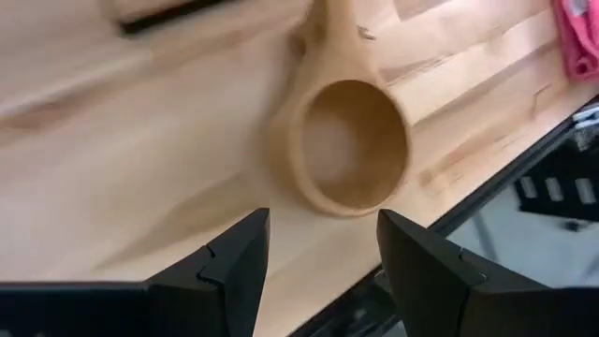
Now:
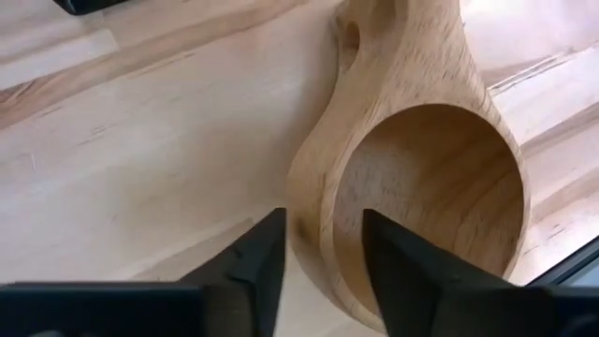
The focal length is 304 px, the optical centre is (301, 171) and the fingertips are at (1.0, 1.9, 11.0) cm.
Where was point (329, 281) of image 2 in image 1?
[304, 196]
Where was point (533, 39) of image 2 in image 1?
[425, 47]
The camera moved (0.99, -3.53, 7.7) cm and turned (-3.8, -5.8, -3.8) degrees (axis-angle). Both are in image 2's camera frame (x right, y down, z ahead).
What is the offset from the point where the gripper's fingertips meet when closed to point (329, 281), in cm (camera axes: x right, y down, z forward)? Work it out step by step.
In image 1: (304, 196)
Lens distortion: small
Corrected for the turn = (304, 196) rotated by (3.8, 5.8, 3.8) degrees = (334, 177)
Shift in y = 177 - 281 = -104 px
Pixels from centre = 177 - 171 = 6 px
Depth = (focal length * move down - pixels from centre * move ahead) / shift = (304 * (-3.53) - 6 * 7.7) / (-104) = (-1073.12 - 46.2) / (-104) = -1119.32 / (-104) = 10.8 cm
Right of the camera = (x - centre x) * depth / focal length = (329 - 301) * 10.8 / 304 = 1.0 cm
Down from the camera = (y - centre y) * depth / focal length = (281 - 171) * 10.8 / 304 = 3.9 cm
Offset = (right, down, depth) - fingertips = (1.0, 3.9, 10.8) - (1.0, 1.9, 11.0) = (0.0, 2.0, -0.2) cm
Between the fingers? no
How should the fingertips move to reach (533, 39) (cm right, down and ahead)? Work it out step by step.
In image 1: (425, 47)
Lens distortion: small
Corrected for the turn = (425, 47) rotated by (3.8, 5.8, 3.8) degrees = (477, 26)
Shift in x = 477 - 533 = -56 px
Pixels from centre = 477 - 301 = 176 px
Depth = (focal length * move right - pixels from centre * move ahead) / shift = (304 * 0.99 - 176 * 7.7) / (-56) = (300.96 - 1355.2) / (-56) = -1054.24 / (-56) = 18.8 cm
Right of the camera: about 14.5 cm
Down from the camera: about -8.3 cm
Offset = (right, down, depth) - fingertips = (14.5, -8.3, 18.8) - (1.0, 1.9, 11.0) = (13.5, -10.2, 7.8) cm
Between the fingers? no
